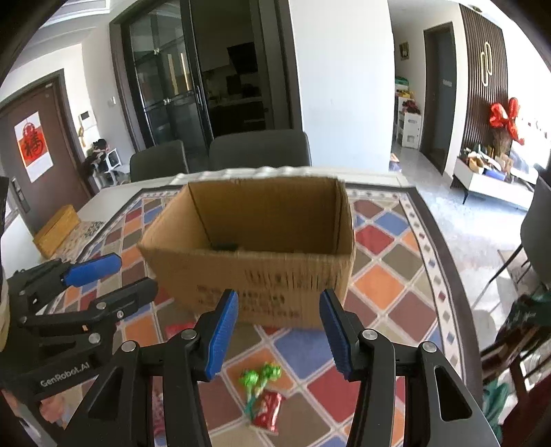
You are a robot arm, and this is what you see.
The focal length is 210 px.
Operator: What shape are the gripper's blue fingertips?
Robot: They are long and taper towards the tip.
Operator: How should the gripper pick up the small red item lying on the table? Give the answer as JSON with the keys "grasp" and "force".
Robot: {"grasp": "Come down from above and close the fingers across its narrow sides", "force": "light, so that it isn't crushed"}
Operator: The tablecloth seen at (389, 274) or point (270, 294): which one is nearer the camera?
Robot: point (270, 294)
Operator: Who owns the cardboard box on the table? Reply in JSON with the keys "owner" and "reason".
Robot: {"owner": null, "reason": "The photo doesn't show who the box belongs to."}
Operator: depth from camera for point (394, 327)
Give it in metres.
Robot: 0.246
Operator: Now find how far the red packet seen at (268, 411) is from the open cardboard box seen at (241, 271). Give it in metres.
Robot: 0.162
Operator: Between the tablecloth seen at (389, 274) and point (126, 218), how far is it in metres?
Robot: 0.734
